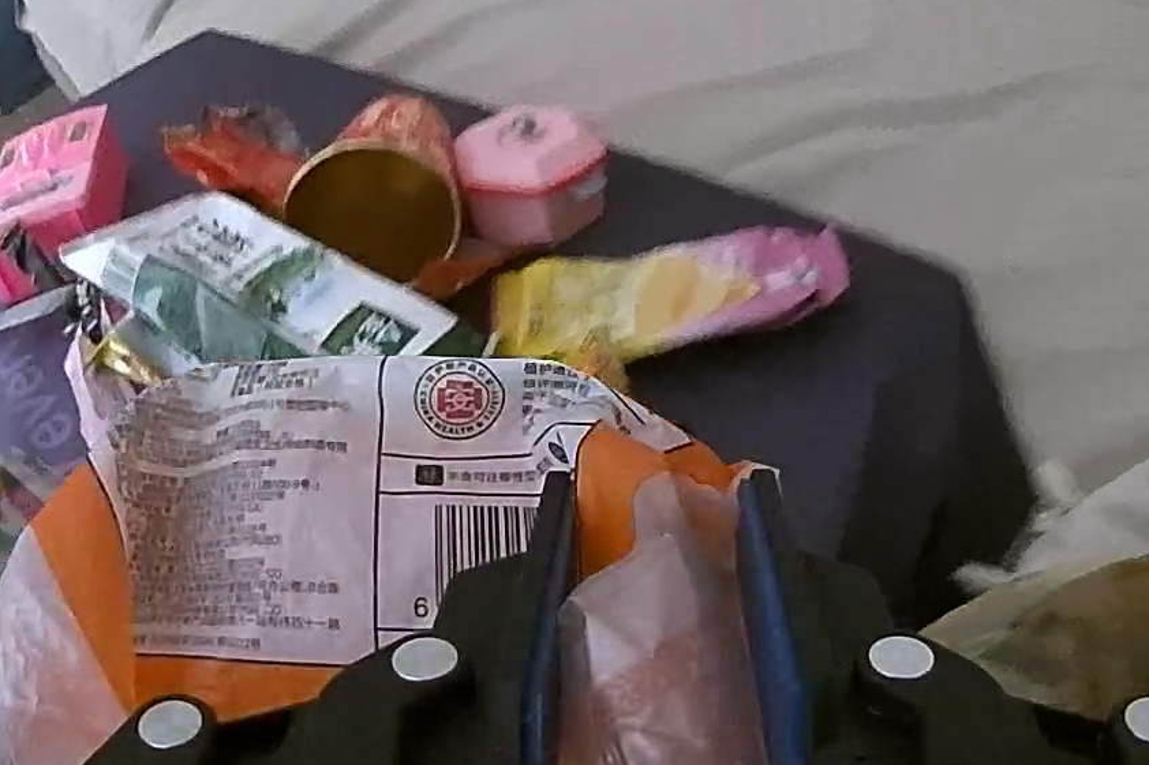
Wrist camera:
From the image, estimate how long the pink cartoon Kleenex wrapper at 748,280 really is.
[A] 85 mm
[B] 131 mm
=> [B] 131 mm
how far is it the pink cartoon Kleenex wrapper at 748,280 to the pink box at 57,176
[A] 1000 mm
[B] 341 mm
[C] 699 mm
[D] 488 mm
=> [B] 341 mm
